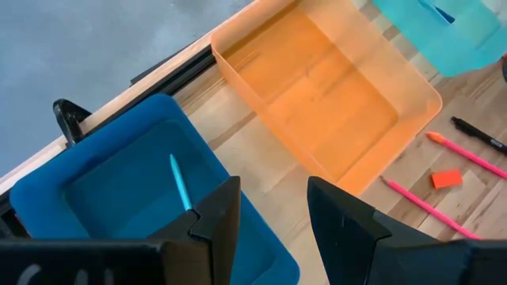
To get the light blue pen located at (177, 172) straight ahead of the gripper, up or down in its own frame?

down

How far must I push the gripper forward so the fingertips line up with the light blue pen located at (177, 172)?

7.9 in

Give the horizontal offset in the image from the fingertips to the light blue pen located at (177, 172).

4.4 in to the left

